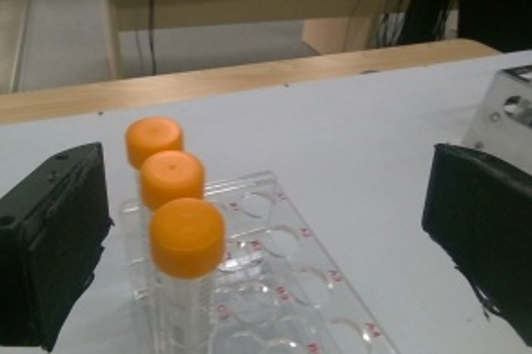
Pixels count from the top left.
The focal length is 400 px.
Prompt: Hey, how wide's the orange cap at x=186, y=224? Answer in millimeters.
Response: 20

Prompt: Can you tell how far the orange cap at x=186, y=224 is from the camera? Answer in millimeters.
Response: 106

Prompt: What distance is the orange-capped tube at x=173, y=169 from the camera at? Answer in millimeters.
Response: 124

